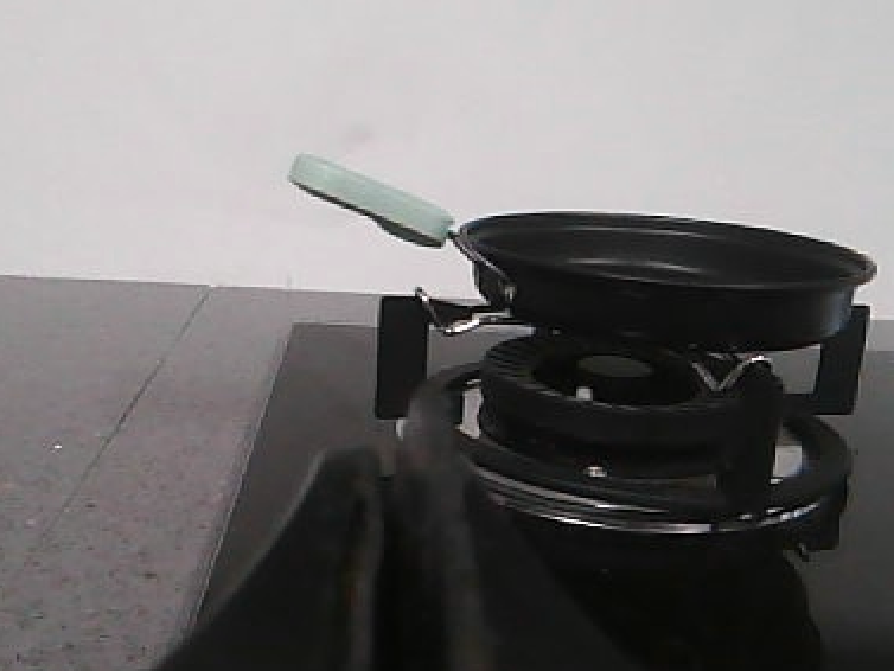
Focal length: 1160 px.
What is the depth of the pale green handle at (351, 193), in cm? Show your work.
Actual size: about 6.2 cm
Endpoints: (293, 168), (448, 234)
Size in the image = sqrt((448 - 293)^2 + (234 - 168)^2) = 168 px
Depth = focal length * actual size / size in the image = 1160 * 6.2 / 168 = 42.8 cm
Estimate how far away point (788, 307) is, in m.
0.411
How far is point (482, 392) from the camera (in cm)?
48.1
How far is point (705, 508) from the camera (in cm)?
40.4
